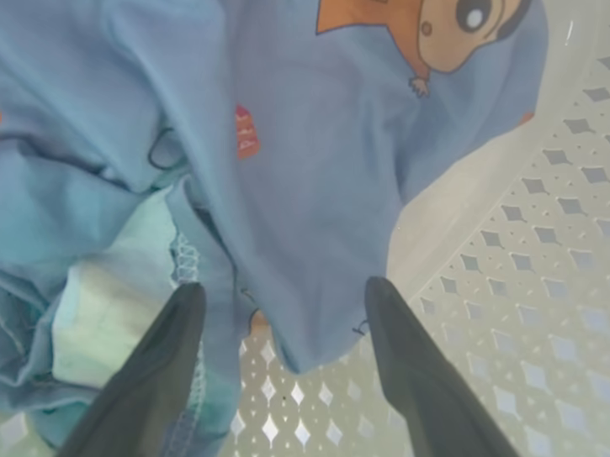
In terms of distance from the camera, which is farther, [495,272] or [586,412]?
[495,272]

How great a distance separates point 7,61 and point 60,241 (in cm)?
3.8

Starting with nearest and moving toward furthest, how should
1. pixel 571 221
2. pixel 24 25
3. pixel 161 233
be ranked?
1. pixel 24 25
2. pixel 161 233
3. pixel 571 221

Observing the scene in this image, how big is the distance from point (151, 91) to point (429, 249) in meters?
0.117

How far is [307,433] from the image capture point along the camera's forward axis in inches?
5.20

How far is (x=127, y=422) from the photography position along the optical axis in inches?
2.58

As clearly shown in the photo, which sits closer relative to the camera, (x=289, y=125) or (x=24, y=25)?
(x=24, y=25)

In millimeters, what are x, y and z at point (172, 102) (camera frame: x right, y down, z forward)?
(-27, -25, 81)

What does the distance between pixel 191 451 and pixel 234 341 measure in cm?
3.0

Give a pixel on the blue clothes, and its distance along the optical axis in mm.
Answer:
[97,93], 78 mm

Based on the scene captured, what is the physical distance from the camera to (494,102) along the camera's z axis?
98 mm

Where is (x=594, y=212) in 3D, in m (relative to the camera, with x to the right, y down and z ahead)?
(0.087, -0.005, 0.123)

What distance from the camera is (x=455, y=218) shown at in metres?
0.156

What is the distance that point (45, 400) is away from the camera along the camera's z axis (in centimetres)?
9.6

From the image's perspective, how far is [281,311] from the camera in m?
0.109

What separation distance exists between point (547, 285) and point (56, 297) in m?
0.142

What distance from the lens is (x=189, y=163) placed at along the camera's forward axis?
0.301 feet

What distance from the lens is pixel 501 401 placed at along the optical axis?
130 millimetres
